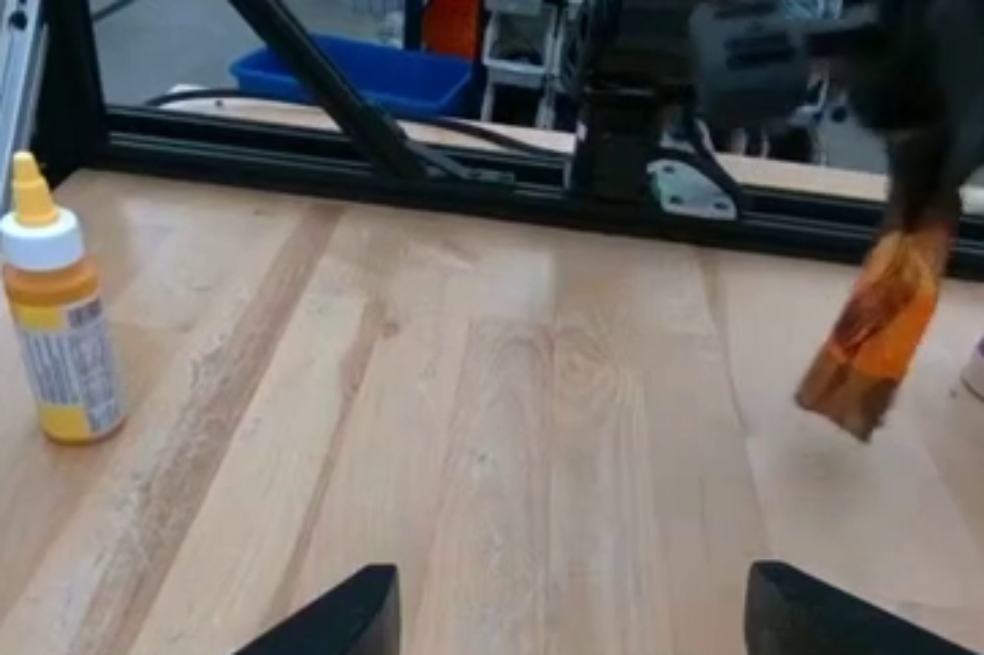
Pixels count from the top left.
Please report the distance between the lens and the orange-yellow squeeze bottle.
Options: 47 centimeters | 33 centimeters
33 centimeters
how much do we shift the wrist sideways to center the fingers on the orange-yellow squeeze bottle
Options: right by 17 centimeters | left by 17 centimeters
left by 17 centimeters
